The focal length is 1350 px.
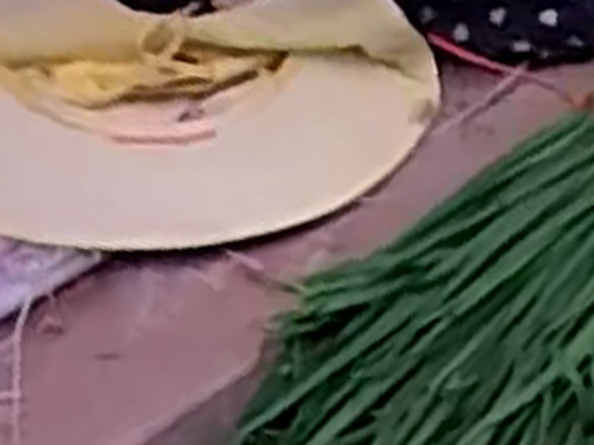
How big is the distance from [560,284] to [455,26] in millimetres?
239

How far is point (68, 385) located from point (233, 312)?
9.1 centimetres

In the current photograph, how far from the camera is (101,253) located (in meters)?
0.746

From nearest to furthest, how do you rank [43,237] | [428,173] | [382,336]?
[382,336]
[43,237]
[428,173]

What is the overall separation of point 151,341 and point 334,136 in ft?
0.645

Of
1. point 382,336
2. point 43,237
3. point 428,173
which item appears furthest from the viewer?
point 428,173

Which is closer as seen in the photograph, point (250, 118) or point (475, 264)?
point (475, 264)

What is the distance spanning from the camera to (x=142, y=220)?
74.3 centimetres

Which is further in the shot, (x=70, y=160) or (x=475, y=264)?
(x=70, y=160)

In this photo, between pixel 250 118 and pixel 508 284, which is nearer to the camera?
pixel 508 284

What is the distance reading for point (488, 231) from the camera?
0.711m

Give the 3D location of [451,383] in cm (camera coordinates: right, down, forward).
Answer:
(7.7, 8.1, 67.1)

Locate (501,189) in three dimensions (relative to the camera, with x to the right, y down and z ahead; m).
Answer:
(0.111, -0.018, 0.730)

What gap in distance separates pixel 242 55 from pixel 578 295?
280 mm

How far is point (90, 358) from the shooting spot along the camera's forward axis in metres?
0.700

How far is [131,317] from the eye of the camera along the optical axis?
0.715m

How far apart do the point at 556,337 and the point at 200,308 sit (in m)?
0.186

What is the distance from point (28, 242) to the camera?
73.8 centimetres

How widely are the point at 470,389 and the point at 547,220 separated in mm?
106

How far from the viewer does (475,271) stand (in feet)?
2.288

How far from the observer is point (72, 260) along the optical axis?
2.432 ft

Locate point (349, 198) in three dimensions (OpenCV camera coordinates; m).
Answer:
(0.031, -0.014, 0.797)

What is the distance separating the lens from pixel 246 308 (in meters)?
0.716
